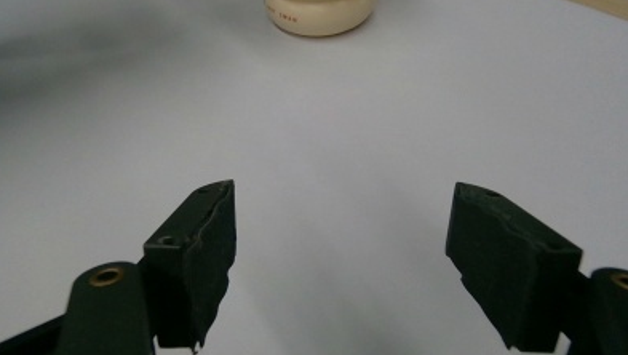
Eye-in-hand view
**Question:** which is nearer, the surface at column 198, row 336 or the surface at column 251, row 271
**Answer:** the surface at column 198, row 336

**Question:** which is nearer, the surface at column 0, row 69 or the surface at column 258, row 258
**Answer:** the surface at column 258, row 258

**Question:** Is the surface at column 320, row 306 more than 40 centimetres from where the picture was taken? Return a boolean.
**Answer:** false

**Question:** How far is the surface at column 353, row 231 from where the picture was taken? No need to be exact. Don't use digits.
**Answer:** twenty centimetres

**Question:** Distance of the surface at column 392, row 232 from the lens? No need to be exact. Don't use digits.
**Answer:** twenty centimetres

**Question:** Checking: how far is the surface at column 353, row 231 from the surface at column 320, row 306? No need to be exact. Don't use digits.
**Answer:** five centimetres

